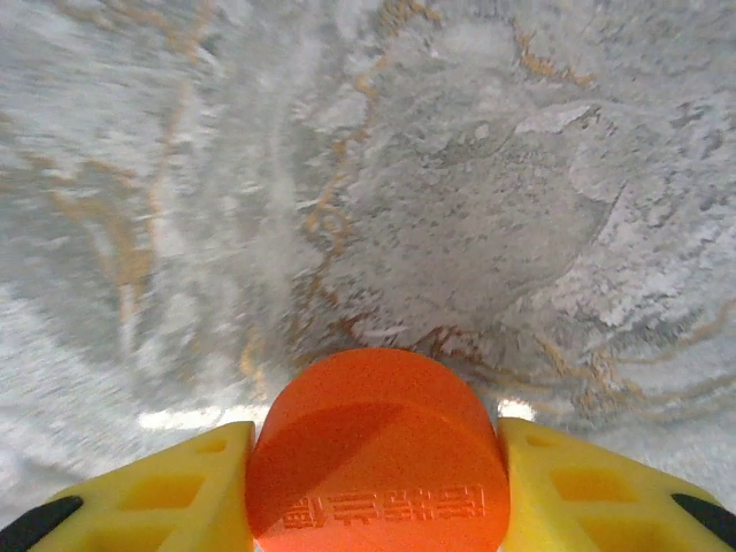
which one closer to camera, the orange cap @ (x=378, y=442) or the spot at (x=41, y=413)?
Answer: the orange cap @ (x=378, y=442)
Please tell me the depth of the marble table @ (x=139, y=229) as seen from the camera.
Answer: 10.4 centimetres
The spot at (x=50, y=338) is less than 30 centimetres from camera, true? Reply YES or NO.
Answer: YES
How far is the spot at (x=507, y=518) from where the picture was taken?
Answer: 8.2 centimetres
Range to the spot at (x=8, y=177)?
Answer: 10.3 centimetres
Measure the orange cap @ (x=378, y=442) to the marble table @ (x=139, y=229), straight line.
Answer: 7.3 centimetres
